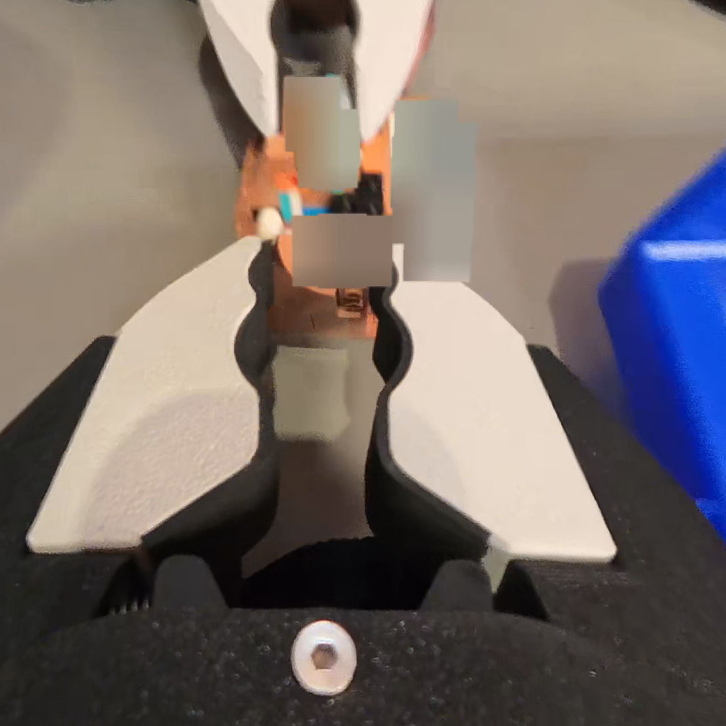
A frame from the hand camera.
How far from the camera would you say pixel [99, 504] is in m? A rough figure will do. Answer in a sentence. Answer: From where the picture was taken, pixel [99, 504] is about 0.07 m away.
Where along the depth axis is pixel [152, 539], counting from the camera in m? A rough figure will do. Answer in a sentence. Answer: In this image, the depth of pixel [152, 539] is roughly 0.07 m.
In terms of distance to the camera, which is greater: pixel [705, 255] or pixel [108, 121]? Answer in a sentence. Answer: Of pixel [705, 255] and pixel [108, 121], the one sitting further away is pixel [108, 121].
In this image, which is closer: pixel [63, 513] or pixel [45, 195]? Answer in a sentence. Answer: From the camera's viewpoint, the closer of pixel [63, 513] and pixel [45, 195] is pixel [63, 513].
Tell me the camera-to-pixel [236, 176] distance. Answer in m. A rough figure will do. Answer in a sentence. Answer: From the viewpoint of this photo, pixel [236, 176] is 0.21 m away.
